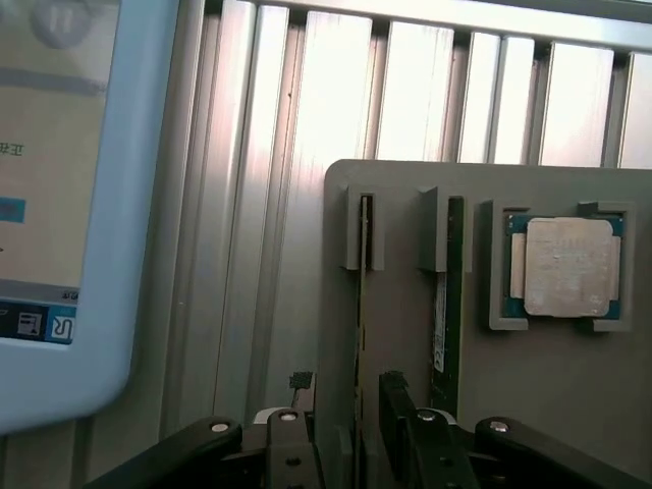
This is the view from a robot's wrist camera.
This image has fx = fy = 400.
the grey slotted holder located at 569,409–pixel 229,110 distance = 8 in
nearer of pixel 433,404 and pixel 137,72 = Pixel 137,72
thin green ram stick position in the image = 441,325
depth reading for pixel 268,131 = 7 in
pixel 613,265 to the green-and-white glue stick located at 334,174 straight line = Not visible
